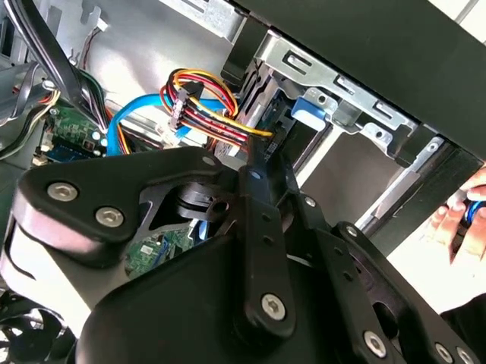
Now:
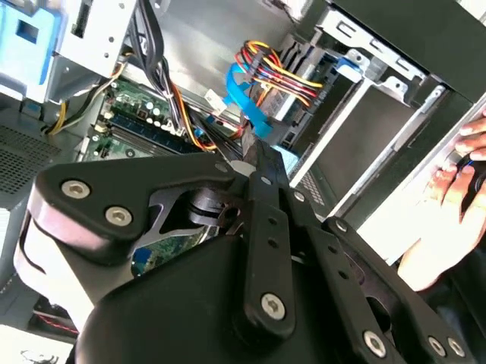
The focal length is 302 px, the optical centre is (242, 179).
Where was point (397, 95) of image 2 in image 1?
[379, 145]
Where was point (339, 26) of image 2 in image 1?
[287, 59]
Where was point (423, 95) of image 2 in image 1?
[413, 149]
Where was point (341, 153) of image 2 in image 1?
[319, 198]
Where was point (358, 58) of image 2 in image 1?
[321, 98]
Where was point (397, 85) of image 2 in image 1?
[378, 134]
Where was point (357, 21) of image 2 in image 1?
[312, 52]
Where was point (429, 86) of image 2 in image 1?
[421, 138]
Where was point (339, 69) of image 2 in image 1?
[294, 114]
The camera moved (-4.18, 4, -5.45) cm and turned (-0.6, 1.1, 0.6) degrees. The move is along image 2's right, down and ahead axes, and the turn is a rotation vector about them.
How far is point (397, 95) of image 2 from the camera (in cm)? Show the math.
Same point in image 1: (379, 145)
Lens distortion: small
Without the rotation = (379, 145) rotated by (0.6, -1.1, -0.6) degrees = (372, 141)
Parallax in y = 141 - 95 = 46 px
Pixels from centre = 141 - 179 = -38 px
Depth = (focal length * move down - pixels from centre * move ahead) / parallax = (302 * 4 - (-38) * (-5.45)) / 46 = (1208 - 207.1) / 46 = 1000.9 / 46 = 21.8 cm
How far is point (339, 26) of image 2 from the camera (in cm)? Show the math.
Same point in image 1: (287, 59)
Lens distortion: small
Without the rotation = (287, 59) rotated by (0.6, -1.1, -0.6) degrees = (280, 55)
Parallax in x = 280 - 339 = -59 px
Pixels from centre = 280 - 242 = 38 px
Depth = (focal length * move right - pixels from centre * move ahead) / parallax = (302 * (-4.18) - 38 * (-5.45)) / (-59) = (-1262.36 - (-207.1)) / (-59) = -1055.26 / (-59) = 17.9 cm
